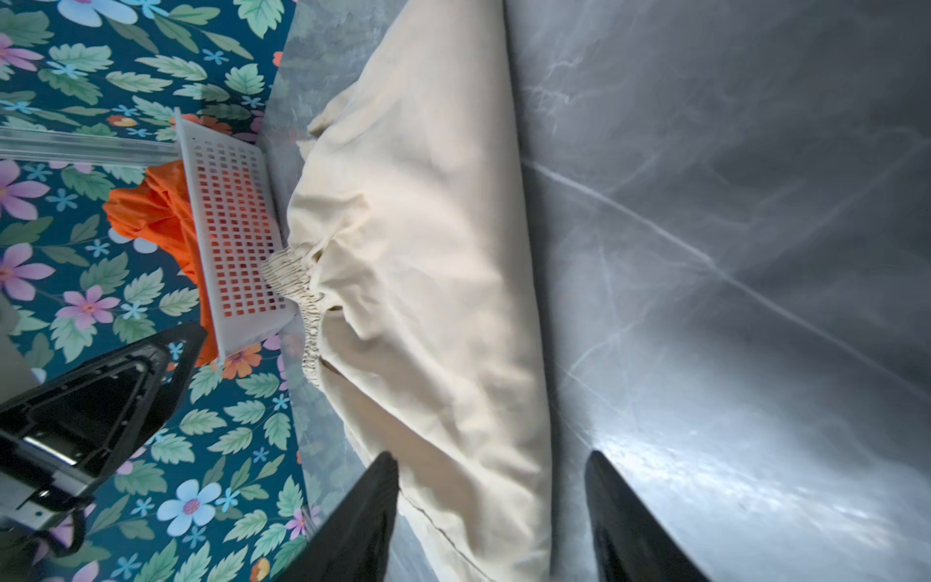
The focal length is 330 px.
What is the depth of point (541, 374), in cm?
15.0
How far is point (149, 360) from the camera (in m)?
0.211
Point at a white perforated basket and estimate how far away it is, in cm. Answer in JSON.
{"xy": [224, 164], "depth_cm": 48.7}
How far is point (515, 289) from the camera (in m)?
0.145
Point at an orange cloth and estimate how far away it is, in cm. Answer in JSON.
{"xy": [147, 211], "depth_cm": 47.4}
